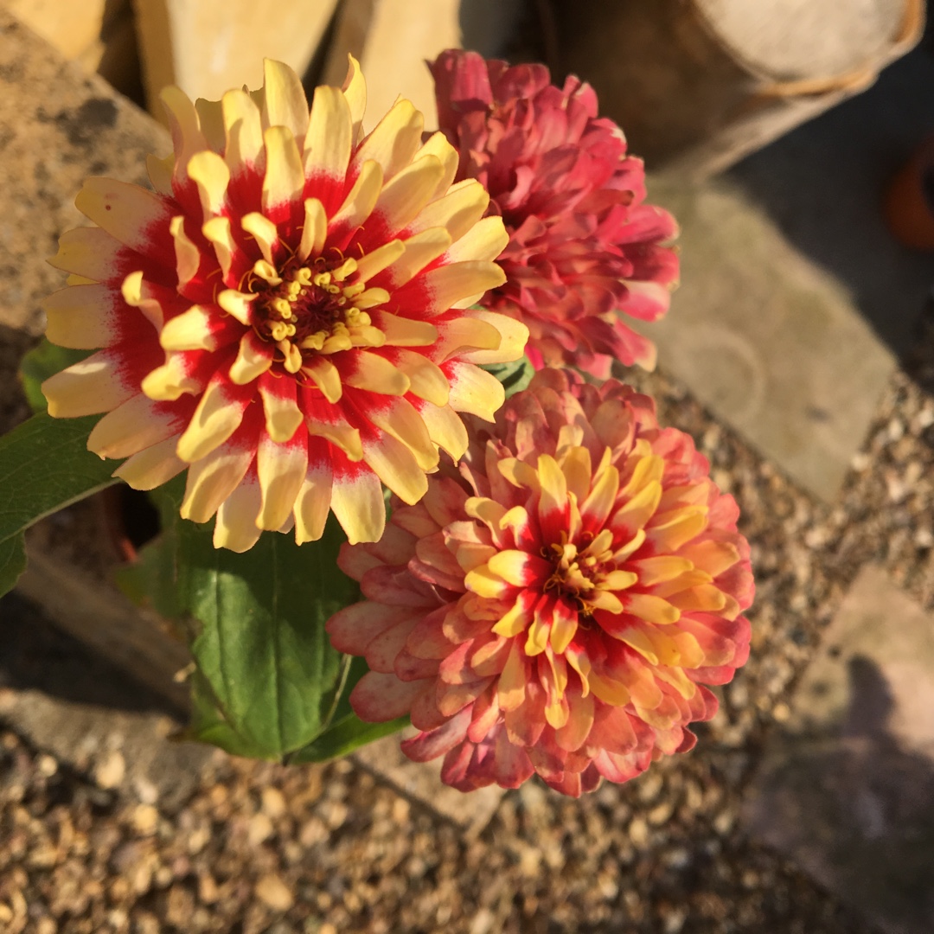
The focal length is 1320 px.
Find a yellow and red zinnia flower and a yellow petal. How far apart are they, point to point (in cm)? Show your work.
Yellow and red zinnia flower: at (282, 310), depth ≈ 19.6 cm
Yellow petal: at (328, 135), depth ≈ 19.1 cm
Gap across the image ≈ 2.6 cm
Depth gap = 19.6 - 19.1 = 0.5 cm
Distance = √(gap across the image² + depth gap²) = √(2.6² + 0.5²) = 2.6 cm
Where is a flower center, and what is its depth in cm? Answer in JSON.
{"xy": [314, 310], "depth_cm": 20.0}
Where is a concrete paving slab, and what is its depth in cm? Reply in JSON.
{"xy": [769, 336], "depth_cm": 54.6}
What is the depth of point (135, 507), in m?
0.33
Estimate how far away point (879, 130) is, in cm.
60.0
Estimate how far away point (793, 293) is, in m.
0.56
